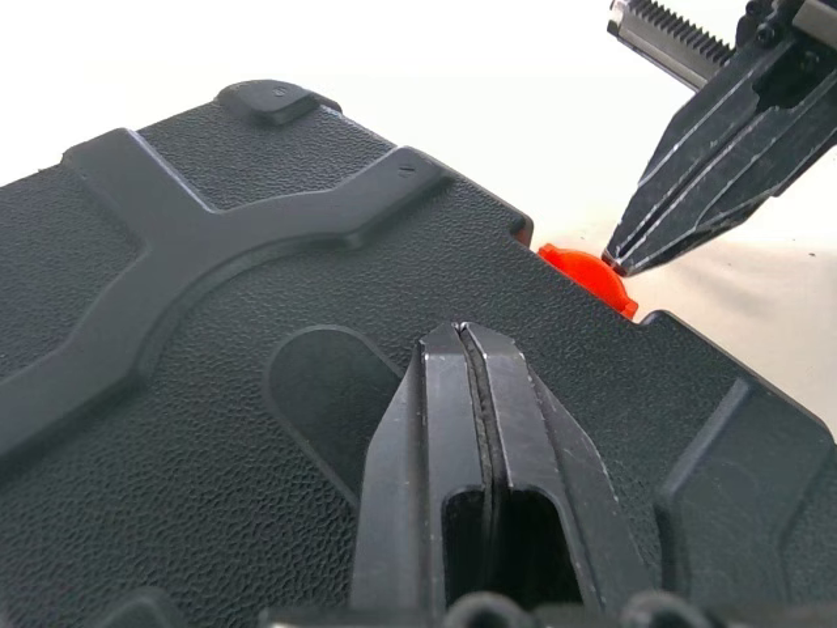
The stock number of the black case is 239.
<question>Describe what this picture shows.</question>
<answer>A close-up shows a black textured case with raised ridges and an orange-red piece at its edge, on a pale surface, with dark gripper jaws in front of it and at the upper right.</answer>
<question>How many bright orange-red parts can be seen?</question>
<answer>There is one bright orange-red part.</answer>
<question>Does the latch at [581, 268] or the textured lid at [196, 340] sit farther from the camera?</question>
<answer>The latch</answer>
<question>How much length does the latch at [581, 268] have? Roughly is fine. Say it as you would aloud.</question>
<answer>One inch</answer>
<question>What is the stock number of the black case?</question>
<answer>The stock number of the black case is 239.</answer>
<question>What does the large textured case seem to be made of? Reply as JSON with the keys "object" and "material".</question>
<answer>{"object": "textured case", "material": "plastic"}</answer>
